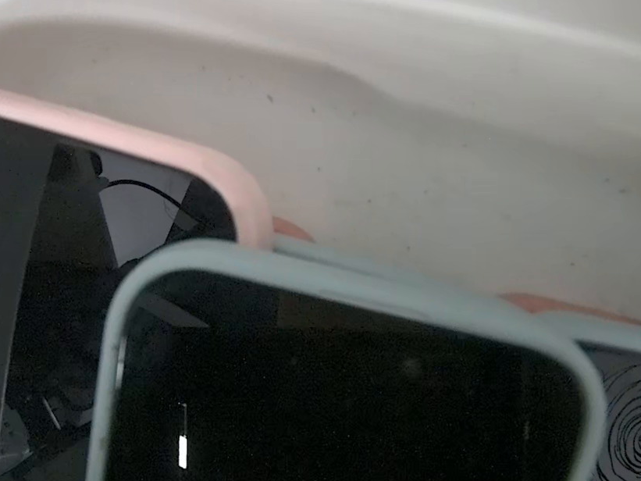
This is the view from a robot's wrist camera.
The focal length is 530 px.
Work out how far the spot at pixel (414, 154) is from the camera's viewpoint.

113 mm.

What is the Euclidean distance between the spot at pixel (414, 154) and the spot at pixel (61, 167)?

69 mm.

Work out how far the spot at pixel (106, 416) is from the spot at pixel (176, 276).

23 mm.

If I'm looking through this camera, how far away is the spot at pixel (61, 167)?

94 mm.

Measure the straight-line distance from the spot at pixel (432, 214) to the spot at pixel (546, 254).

27 mm.

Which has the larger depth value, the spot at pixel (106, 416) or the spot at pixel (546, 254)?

The spot at pixel (546, 254).

